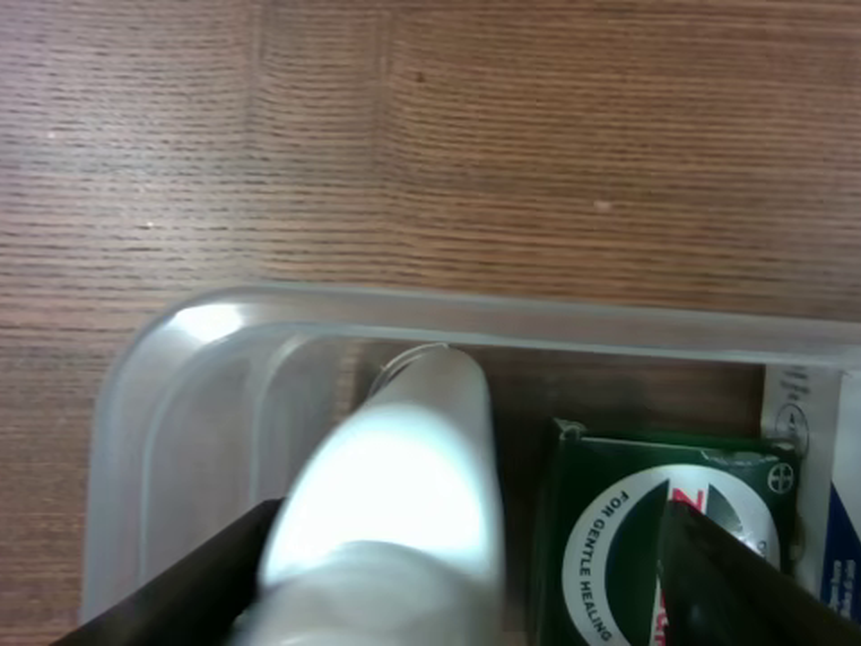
Question: Ignoring left-right and up-down, how far ahead of the fingers along the approach axis is the container near (253, 365)?
A) 0.07 m
B) 0.10 m
Answer: B

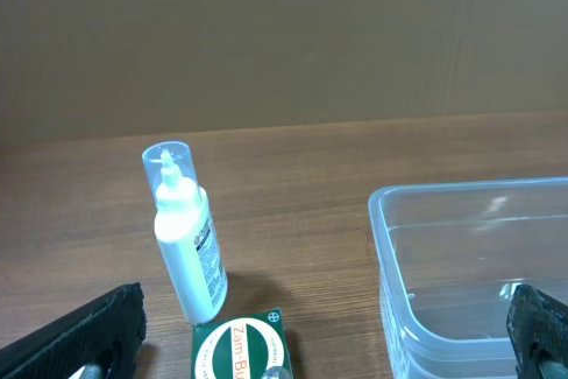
Question: Ignoring left-right and up-down, how far ahead of the fingers along the approach axis is the small green-labelled box near (241, 350)?
A) 0.09 m
B) 0.20 m
Answer: A

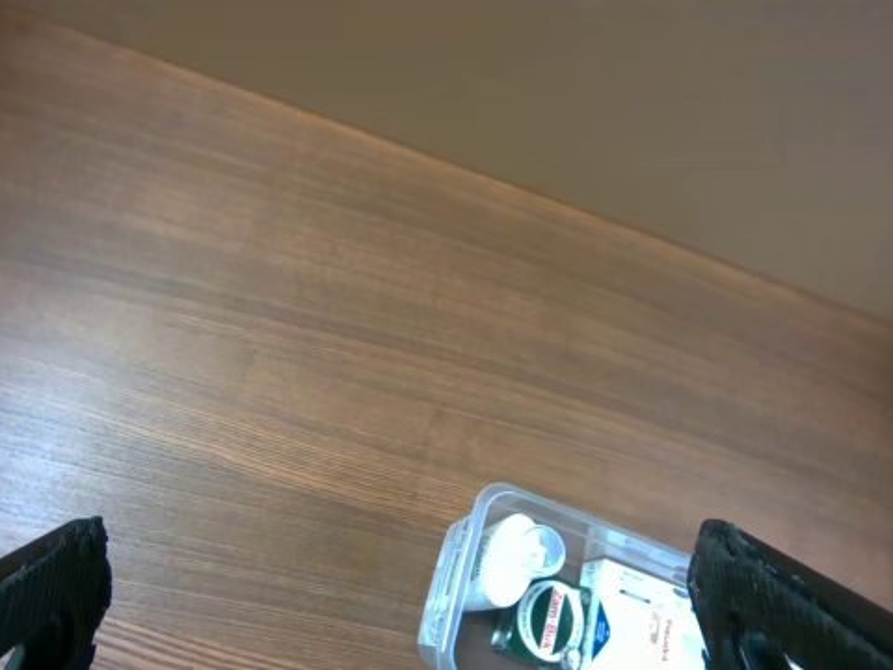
Question: Ignoring left-right and up-down, how far ahead of the fingers along the approach axis is the container near (453, 631)?
A) 0.20 m
B) 0.12 m
Answer: A

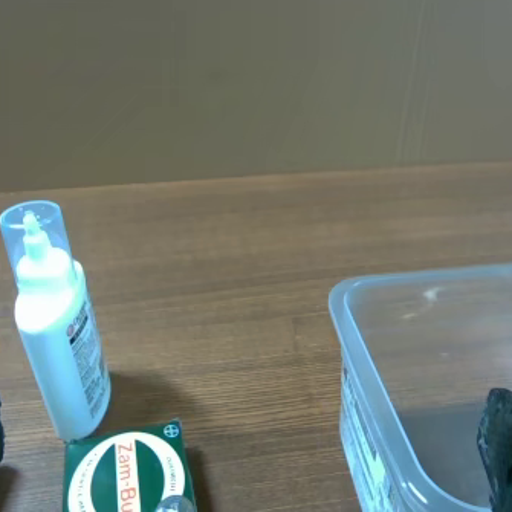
Question: Ignoring left-right and up-down, how far ahead of the fingers along the approach axis is the small green-labelled box near (126, 473)?
A) 0.06 m
B) 0.10 m
C) 0.03 m
D) 0.16 m
Answer: B

